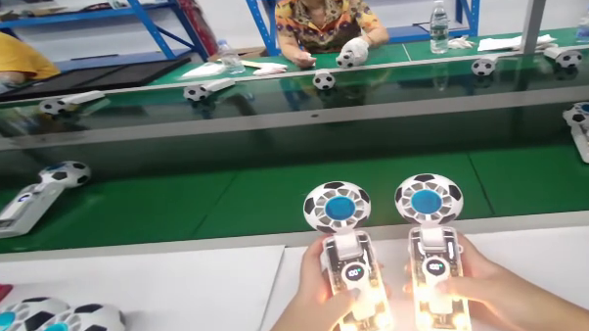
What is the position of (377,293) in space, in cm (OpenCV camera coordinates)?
(7.6, 15.1, 29.1)

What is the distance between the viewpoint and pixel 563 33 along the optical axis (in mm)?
882

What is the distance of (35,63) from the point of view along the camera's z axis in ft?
6.086

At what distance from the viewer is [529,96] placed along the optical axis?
57.7cm

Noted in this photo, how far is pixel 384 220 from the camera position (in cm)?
42.1

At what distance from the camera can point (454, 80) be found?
1134 millimetres

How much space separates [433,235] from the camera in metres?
0.279

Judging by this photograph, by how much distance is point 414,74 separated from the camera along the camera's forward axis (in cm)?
111.3

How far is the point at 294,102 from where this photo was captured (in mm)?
3916

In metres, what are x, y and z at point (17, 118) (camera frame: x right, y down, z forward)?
(-1.114, -0.280, 1.631)

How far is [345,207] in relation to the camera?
29.3 centimetres
